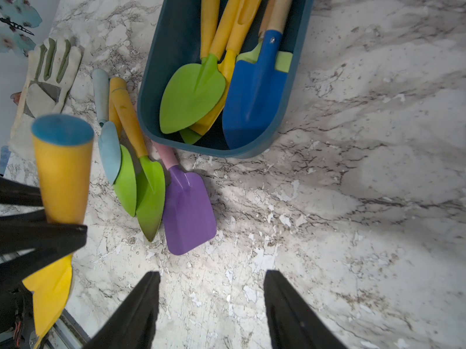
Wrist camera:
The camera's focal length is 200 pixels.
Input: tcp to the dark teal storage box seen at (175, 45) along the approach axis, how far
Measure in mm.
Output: Estimated 230 millimeters.
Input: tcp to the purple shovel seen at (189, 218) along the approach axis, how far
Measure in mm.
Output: Estimated 131 millimeters.
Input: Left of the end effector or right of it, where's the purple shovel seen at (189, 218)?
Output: Should be left.
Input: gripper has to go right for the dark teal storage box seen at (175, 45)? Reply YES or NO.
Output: NO
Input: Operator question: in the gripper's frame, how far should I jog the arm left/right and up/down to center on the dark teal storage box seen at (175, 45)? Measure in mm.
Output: You'd move 42 millimeters to the left and 113 millimeters up.
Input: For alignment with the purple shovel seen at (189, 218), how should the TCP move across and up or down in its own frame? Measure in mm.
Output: The in-plane displacement from the gripper axis to the purple shovel seen at (189, 218) amounts to 23 millimeters to the left and 67 millimeters down.
